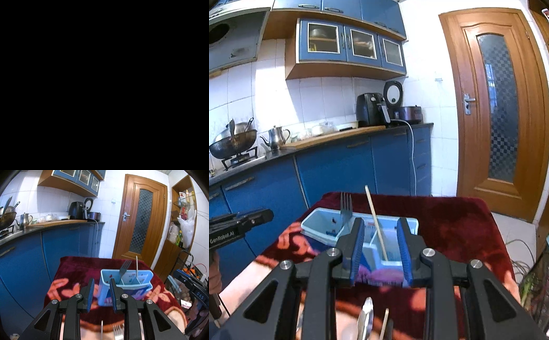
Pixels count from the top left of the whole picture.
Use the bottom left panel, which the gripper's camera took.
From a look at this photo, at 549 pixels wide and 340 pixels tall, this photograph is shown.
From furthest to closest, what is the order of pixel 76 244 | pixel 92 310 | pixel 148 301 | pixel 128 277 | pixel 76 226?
pixel 76 244, pixel 76 226, pixel 128 277, pixel 92 310, pixel 148 301

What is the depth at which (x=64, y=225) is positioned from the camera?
56.5cm

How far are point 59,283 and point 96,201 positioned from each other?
158.8cm

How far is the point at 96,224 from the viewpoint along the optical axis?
1172 millimetres

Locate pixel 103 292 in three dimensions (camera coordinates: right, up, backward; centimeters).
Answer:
(0.3, -8.6, -20.1)

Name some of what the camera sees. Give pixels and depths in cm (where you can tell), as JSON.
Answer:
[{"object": "metal fork", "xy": [123, 270], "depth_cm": 24.0}, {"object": "wooden door", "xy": [141, 222], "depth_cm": 121.1}, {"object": "light blue utensil holder", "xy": [125, 281], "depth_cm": 26.8}, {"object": "dark red flowered cloth", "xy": [78, 269], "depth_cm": 39.1}, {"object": "knife", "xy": [102, 331]}, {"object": "wooden chopstick", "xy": [136, 267], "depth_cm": 24.7}]

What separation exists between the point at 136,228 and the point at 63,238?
1206mm

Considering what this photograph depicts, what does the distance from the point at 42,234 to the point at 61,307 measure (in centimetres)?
53.6

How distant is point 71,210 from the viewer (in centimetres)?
93.1

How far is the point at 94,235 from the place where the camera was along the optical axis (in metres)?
1.227

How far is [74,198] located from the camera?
106.9 centimetres

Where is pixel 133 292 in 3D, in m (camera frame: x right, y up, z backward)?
(0.082, -0.089, -0.194)

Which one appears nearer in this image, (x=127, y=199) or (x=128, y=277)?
(x=128, y=277)

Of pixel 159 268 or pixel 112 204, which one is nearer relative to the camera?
pixel 159 268

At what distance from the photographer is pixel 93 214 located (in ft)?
3.921

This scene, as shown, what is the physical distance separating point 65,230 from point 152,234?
139.4cm

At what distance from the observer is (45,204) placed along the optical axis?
2.140ft

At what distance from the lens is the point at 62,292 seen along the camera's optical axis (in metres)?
0.257
